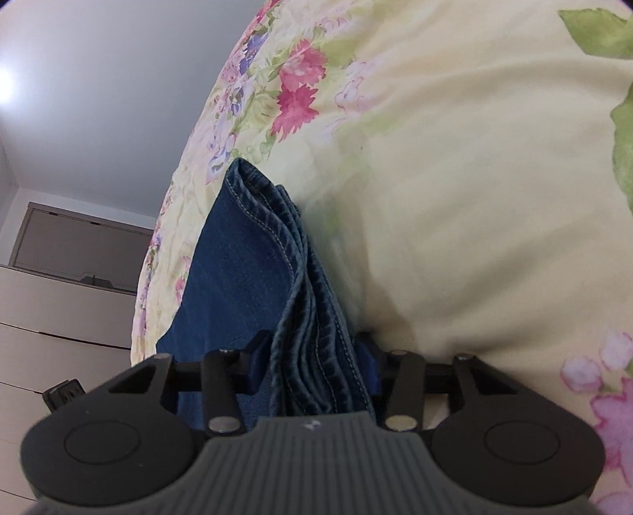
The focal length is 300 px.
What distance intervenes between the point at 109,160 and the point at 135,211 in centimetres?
84.9

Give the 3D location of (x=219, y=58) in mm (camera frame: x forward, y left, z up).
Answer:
(1517, 604, 1255)

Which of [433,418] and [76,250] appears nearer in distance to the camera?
[433,418]

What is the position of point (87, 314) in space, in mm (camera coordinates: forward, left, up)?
(1704, 1677, -408)

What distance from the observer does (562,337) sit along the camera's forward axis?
0.203 feet

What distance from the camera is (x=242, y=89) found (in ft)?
1.16

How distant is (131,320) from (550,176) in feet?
7.88

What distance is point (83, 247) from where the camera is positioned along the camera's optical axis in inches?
91.99

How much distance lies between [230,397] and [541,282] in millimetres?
93

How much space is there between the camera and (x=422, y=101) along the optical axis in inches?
4.97

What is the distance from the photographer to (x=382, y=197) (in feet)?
0.46

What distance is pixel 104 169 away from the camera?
2.18 m

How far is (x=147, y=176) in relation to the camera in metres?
2.40

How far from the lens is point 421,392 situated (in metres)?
0.07

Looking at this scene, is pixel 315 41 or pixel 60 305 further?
pixel 60 305

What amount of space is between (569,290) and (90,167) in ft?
10.17

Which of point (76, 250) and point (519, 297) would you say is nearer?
point (519, 297)

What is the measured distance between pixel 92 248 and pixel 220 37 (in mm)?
2307

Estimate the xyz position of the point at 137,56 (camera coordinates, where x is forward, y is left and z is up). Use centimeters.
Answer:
(134.4, 114.1, 129.7)

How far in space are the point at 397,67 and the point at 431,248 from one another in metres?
0.11

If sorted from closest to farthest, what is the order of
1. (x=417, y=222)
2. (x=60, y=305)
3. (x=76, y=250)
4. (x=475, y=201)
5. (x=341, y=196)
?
(x=475, y=201), (x=417, y=222), (x=341, y=196), (x=60, y=305), (x=76, y=250)

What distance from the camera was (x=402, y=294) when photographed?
0.12 meters

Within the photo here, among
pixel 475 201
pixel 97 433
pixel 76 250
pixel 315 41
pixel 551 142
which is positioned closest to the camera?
pixel 97 433
